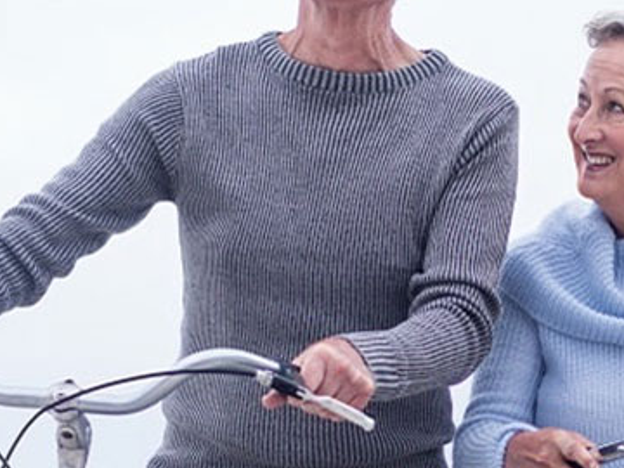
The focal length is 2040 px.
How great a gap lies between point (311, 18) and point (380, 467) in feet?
2.25

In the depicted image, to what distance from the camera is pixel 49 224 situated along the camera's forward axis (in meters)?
3.05

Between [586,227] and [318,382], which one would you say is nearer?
[318,382]

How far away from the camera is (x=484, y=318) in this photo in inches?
113

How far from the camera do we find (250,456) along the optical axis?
9.69 ft

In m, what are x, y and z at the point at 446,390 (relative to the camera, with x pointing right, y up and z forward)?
(0.21, -0.24, 3.12)

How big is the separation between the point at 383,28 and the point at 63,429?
2.79 ft

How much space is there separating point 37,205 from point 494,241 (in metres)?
0.69

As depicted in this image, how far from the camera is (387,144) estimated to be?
3.00 m

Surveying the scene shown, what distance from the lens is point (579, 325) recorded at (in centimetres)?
310

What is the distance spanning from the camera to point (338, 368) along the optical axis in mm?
2437

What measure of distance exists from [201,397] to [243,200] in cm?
30

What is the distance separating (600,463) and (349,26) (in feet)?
2.48

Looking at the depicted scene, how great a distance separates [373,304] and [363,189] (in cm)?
17

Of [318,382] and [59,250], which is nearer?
[318,382]

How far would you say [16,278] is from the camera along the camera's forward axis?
300cm

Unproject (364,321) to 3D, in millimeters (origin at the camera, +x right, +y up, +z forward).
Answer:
(76, -126, 2939)

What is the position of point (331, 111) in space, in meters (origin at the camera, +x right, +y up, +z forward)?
(0.03, 0.18, 3.05)

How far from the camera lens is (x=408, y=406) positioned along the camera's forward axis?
118 inches

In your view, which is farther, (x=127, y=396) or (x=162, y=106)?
(x=162, y=106)

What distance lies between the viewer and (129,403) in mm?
2502
